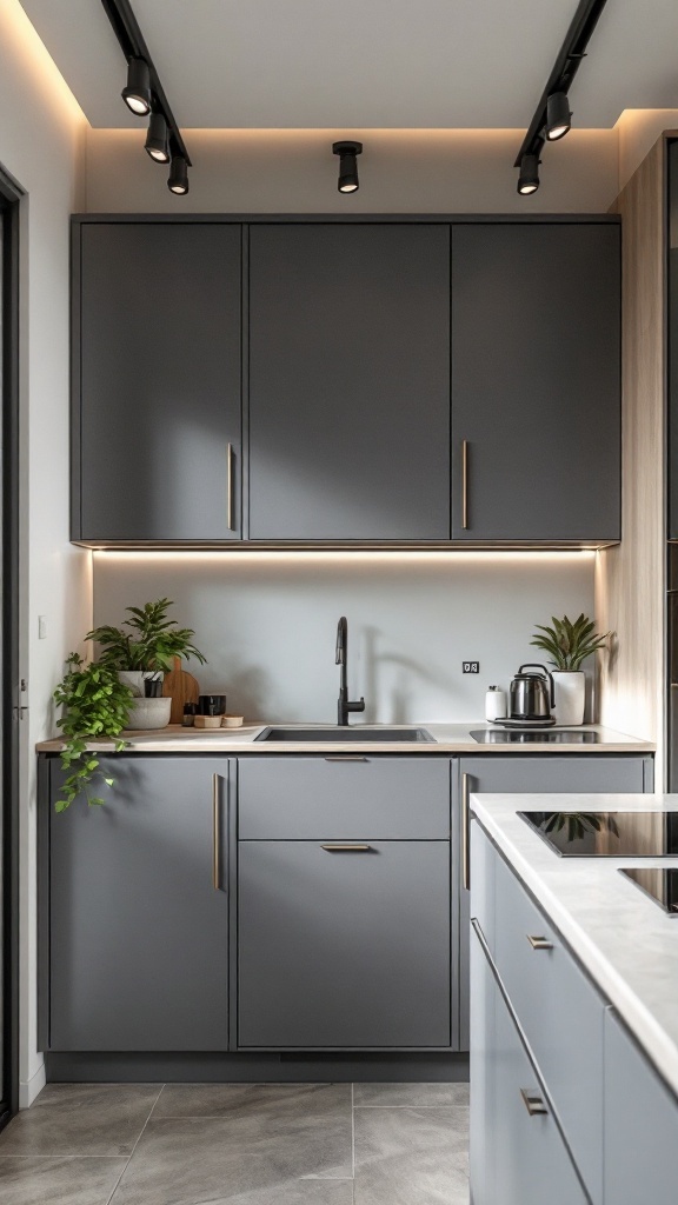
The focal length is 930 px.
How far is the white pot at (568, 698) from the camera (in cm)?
316.6
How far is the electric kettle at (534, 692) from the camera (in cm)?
306.6
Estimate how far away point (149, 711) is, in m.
2.992
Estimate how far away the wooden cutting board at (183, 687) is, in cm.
323.6
